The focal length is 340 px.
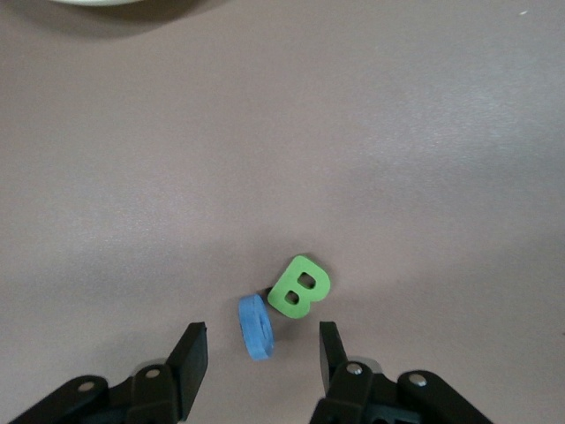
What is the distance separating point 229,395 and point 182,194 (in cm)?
11.6

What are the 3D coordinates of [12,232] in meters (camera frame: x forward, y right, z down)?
(0.200, -0.160, 0.011)

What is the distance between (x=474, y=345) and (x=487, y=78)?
0.143 metres

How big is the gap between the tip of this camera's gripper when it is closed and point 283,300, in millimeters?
23

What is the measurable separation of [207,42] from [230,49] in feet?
0.046

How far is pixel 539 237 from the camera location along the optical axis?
17.8 centimetres

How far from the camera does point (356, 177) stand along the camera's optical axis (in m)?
0.185

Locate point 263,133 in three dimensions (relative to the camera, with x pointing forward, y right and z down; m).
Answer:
(0.188, -0.012, -0.044)

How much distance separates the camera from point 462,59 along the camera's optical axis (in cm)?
18.0

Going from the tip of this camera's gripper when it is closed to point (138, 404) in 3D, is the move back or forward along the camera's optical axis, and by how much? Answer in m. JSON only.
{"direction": "back", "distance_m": 0.069}

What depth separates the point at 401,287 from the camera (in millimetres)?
183

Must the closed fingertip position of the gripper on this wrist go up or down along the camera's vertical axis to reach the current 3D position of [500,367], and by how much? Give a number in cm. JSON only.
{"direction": "down", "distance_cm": 2.2}

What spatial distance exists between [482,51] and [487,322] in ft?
0.473

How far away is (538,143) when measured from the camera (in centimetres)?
17.8

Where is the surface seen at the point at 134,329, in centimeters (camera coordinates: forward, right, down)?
(19.5, -8.6, 6.6)

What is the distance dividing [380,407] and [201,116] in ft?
0.529

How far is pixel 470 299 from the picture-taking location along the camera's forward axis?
18.1cm

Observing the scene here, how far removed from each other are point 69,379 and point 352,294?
0.566 ft

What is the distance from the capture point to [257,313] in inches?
6.85

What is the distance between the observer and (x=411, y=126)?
0.182 m

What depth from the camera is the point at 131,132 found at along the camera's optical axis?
0.193 meters

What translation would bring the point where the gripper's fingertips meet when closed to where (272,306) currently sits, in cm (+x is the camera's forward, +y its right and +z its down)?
(2.5, 0.4, -0.9)

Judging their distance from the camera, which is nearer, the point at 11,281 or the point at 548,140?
the point at 548,140

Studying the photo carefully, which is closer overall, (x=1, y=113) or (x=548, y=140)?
(x=548, y=140)
